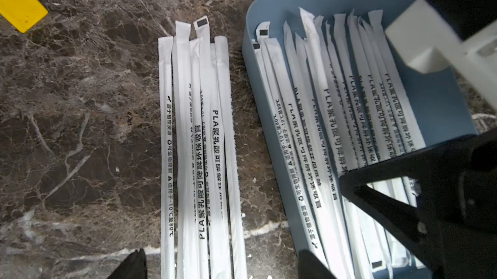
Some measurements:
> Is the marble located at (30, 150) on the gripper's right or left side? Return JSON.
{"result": "left"}
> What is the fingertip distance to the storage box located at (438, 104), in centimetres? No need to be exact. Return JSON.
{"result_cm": 25}
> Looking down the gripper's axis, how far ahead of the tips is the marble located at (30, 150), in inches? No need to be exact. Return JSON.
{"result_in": 4}
